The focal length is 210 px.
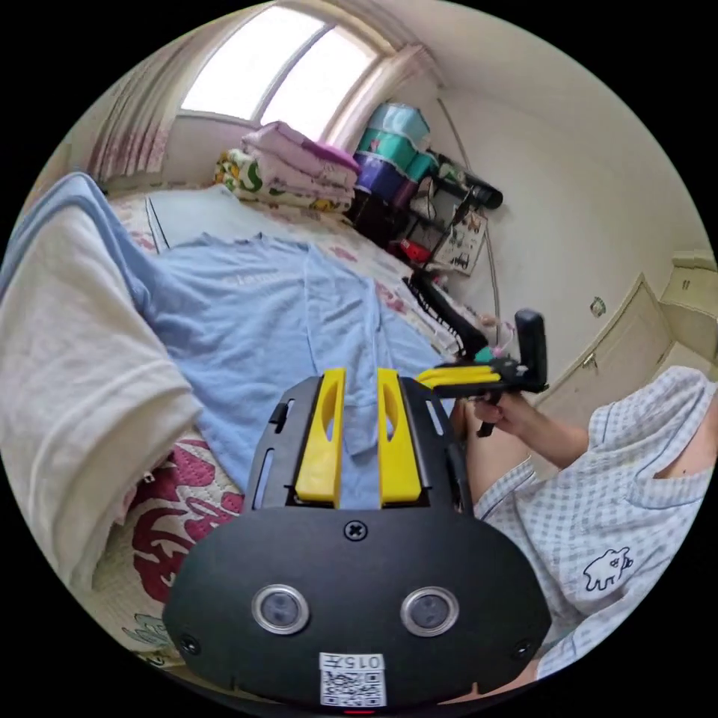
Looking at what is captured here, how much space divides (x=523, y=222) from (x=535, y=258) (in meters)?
0.433

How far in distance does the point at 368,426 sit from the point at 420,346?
1.237 ft

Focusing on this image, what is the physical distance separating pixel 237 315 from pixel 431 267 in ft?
7.408

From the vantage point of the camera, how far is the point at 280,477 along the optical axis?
0.064 metres

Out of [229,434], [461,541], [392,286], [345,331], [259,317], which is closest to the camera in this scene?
[461,541]

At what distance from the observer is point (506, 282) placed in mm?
1940

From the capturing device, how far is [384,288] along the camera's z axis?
85.4cm

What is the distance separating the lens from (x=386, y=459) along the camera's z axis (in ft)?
0.237

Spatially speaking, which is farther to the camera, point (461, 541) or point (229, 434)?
point (229, 434)

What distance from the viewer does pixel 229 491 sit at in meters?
0.180

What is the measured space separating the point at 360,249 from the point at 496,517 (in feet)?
4.485

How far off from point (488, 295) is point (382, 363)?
93.40 inches

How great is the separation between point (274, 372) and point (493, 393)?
30.2cm

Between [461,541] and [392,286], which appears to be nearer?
[461,541]

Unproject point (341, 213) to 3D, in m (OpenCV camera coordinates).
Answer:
(-0.166, -1.308, 1.522)

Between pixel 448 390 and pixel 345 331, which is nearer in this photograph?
pixel 448 390

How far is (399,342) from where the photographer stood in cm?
54.9

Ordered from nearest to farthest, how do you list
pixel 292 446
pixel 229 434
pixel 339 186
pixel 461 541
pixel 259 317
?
pixel 461 541
pixel 292 446
pixel 229 434
pixel 259 317
pixel 339 186

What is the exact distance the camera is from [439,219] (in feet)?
6.414

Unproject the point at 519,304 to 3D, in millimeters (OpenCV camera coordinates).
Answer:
(1779, -691, 1908)

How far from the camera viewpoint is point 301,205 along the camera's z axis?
119.7 centimetres

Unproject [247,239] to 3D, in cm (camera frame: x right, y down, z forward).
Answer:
(-36.1, -40.2, 54.0)

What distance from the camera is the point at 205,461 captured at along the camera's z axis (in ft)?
0.619
